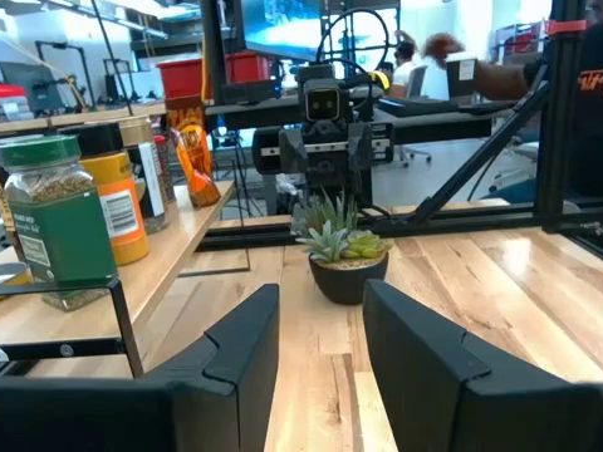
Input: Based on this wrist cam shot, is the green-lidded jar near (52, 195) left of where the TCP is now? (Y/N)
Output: Y.
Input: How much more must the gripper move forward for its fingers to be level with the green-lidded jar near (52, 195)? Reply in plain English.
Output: Moving straight along its axis, the tool tip reaches the level of the green-lidded jar near (52, 195) after 13.7 cm.
